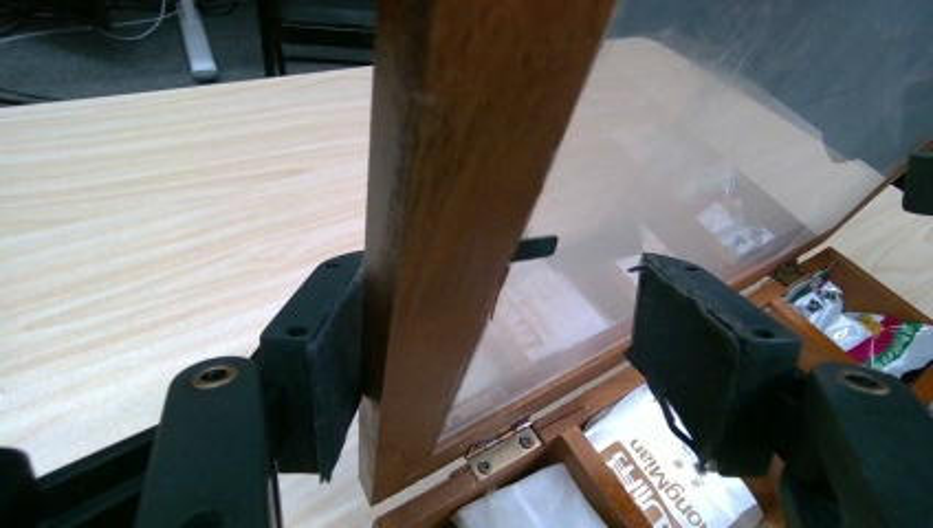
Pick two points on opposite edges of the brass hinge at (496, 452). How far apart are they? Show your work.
Physical span ≈ 2.3 cm
Edges: (472, 466), (533, 432)
Span in the image = √((533 - 472)² + (466 - 432)²) = 70 px
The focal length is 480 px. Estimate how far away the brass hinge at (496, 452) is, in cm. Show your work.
Distance from the camera = focal length · physical span / span in the image = 480 · 2.3 / 70 = 15.8 cm
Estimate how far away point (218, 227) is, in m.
0.251
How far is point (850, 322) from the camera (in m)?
0.218
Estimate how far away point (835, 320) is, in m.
0.221
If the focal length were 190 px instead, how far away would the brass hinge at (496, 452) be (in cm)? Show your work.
Distance from the camera = focal length · physical span / span in the image = 190 · 2.3 / 70 = 6.2 cm
